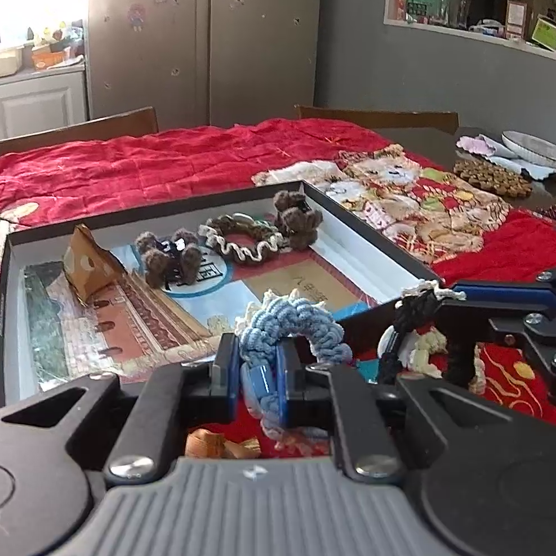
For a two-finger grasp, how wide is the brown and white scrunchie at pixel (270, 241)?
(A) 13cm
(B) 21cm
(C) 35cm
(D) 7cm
D
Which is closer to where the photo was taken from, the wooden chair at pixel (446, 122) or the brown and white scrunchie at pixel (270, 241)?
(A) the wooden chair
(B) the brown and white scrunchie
B
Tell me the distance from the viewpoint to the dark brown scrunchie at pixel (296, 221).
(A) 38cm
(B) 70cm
A
